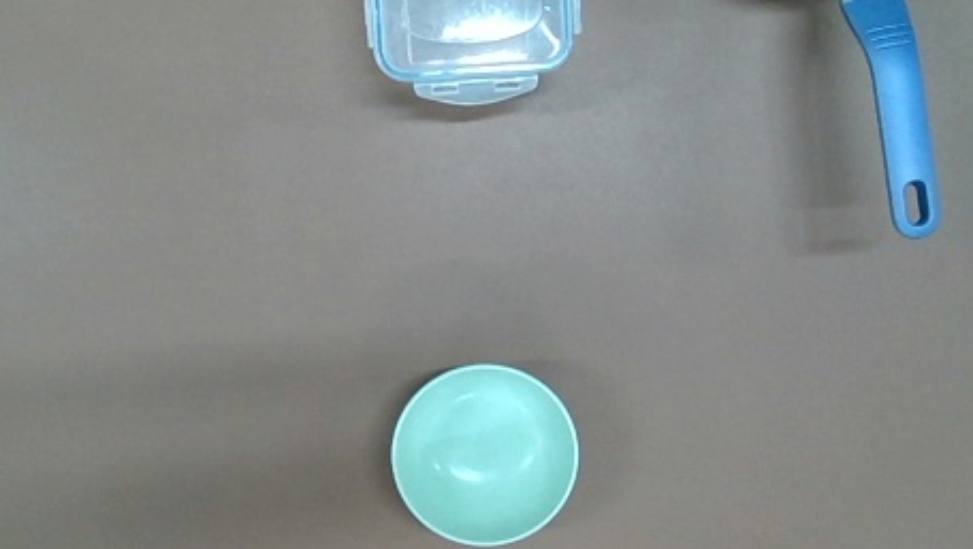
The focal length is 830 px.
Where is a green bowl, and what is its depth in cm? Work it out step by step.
Pixel: (483, 449)
Edges: (391, 456), (577, 456)
Apparent size = 577 - 391 = 186 px
Real size ≈ 13.8 cm
Depth = focal length × real size / apparent size = 830 × 13.8 / 186 = 61.6 cm
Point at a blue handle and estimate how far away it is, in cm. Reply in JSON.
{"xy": [880, 18], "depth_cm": 52.4}
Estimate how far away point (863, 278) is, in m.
0.625
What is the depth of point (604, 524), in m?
0.654
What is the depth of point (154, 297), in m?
0.628
